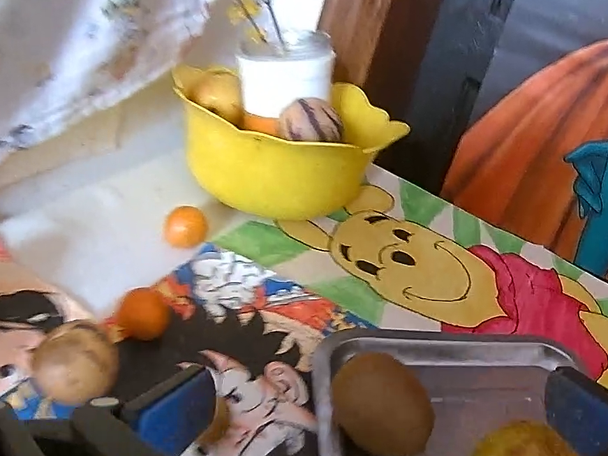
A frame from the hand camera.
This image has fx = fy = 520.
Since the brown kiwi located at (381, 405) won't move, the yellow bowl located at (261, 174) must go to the right in the image to meet it.
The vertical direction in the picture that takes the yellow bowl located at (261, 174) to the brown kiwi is down.
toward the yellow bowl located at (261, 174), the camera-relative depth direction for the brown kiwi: farther
